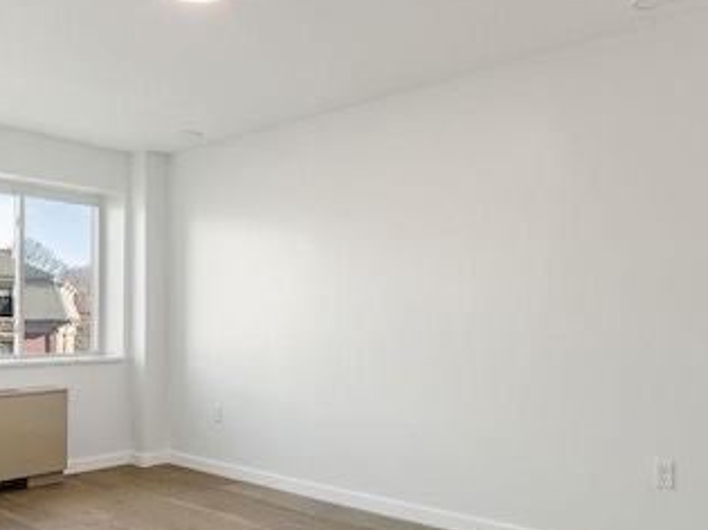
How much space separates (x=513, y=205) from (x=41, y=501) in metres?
3.37

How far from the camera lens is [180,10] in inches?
115

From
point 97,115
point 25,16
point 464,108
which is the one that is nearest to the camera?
point 25,16

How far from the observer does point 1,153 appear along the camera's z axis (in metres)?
4.64

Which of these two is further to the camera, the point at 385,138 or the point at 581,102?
the point at 385,138

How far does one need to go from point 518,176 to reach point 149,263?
3.06 meters

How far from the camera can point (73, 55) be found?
3411 millimetres

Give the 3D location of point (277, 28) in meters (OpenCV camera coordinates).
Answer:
(-0.33, -1.05, 3.07)

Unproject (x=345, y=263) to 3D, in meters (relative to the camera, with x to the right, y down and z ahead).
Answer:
(-0.05, 0.01, 4.07)

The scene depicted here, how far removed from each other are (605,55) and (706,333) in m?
1.35

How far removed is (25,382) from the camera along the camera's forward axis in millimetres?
4723

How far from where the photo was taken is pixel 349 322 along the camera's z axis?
4021 millimetres

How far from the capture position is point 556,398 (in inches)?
122

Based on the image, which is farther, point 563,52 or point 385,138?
point 385,138

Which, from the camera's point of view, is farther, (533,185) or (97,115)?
(97,115)

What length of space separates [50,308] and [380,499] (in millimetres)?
2968

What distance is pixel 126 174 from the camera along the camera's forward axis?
5350mm

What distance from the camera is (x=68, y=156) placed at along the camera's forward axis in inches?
197

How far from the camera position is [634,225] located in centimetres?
293

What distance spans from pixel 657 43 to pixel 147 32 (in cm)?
228

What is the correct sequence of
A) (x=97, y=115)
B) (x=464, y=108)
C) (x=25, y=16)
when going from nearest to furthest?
1. (x=25, y=16)
2. (x=464, y=108)
3. (x=97, y=115)

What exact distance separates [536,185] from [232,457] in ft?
9.42

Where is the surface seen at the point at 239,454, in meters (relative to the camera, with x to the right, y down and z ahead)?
(-0.81, 1.36, 4.61)
